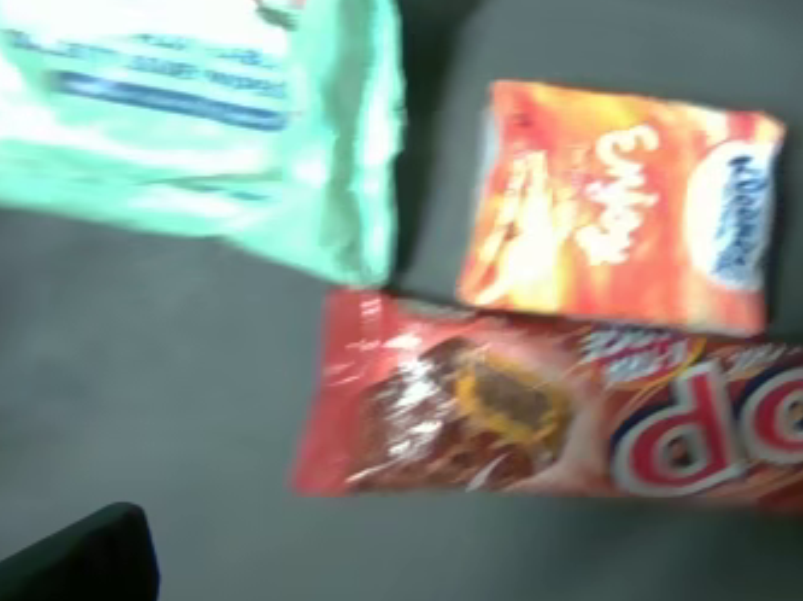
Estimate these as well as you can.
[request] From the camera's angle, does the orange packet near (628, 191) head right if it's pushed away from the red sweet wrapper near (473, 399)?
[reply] Yes
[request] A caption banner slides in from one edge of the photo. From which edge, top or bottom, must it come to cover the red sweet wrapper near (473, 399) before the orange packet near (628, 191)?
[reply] Bottom
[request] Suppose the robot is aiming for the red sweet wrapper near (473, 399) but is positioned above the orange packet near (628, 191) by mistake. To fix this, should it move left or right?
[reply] Left
